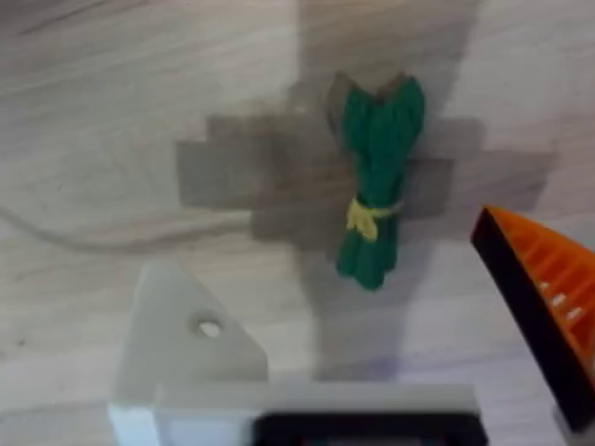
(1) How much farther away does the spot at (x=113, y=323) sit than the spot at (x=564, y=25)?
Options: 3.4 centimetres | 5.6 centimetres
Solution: 5.6 centimetres
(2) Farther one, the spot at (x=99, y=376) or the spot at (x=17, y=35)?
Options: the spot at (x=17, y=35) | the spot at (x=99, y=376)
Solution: the spot at (x=99, y=376)
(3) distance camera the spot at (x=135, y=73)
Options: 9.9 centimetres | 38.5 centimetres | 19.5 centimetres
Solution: 19.5 centimetres
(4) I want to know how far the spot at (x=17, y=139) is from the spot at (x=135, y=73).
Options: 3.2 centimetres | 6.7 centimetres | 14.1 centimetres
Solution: 6.7 centimetres
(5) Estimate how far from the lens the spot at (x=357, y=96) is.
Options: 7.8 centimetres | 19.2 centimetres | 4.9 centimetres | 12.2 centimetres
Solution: 19.2 centimetres
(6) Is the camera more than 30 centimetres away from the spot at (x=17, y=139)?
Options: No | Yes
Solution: No
